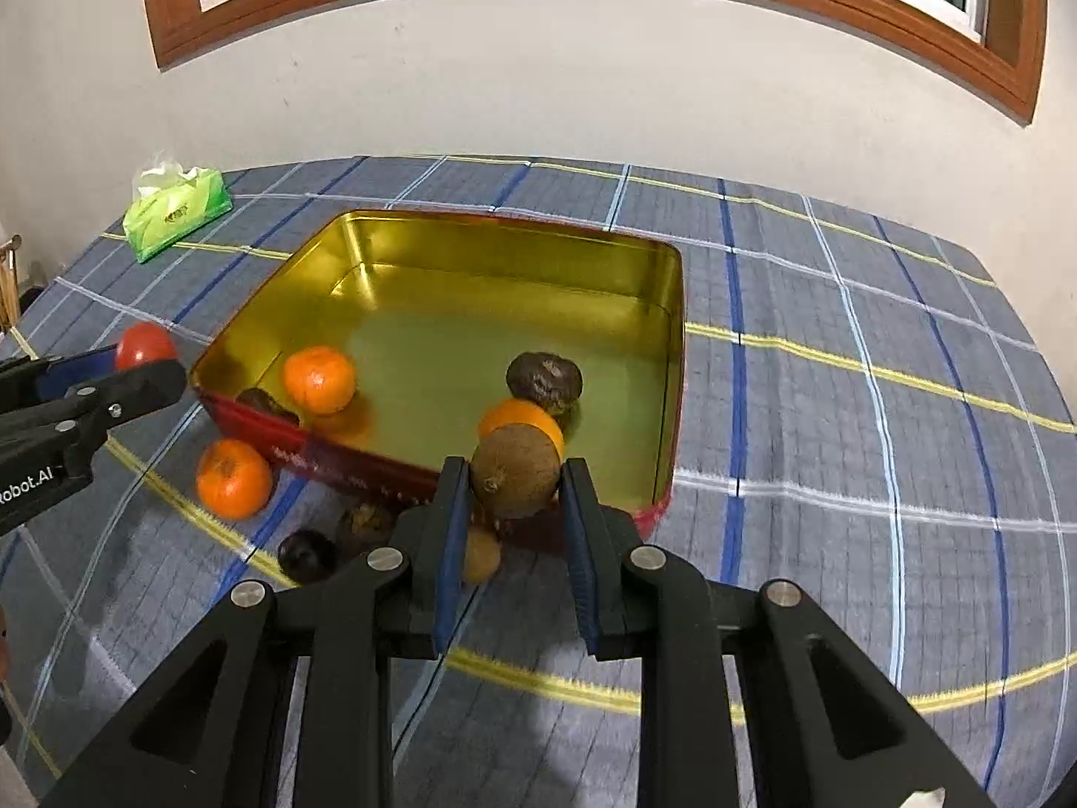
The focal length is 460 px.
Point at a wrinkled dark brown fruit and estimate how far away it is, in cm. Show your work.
Position in the image: (544, 381)
Edge pixels: (513, 359), (578, 401)
Apparent span = √((578 - 513)² + (401 - 359)²) = 77 px
Real span ≈ 3.8 cm
Depth = focal length × real span / apparent span = 460 × 3.8 / 77 = 22.7 cm
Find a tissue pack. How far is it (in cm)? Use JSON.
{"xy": [177, 214], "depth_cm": 40.1}
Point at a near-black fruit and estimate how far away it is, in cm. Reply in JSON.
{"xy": [307, 554], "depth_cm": 16.2}
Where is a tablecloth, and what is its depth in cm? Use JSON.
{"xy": [850, 416], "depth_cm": 21.8}
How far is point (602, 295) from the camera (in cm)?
29.8
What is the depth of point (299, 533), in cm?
16.8
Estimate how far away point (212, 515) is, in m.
0.19
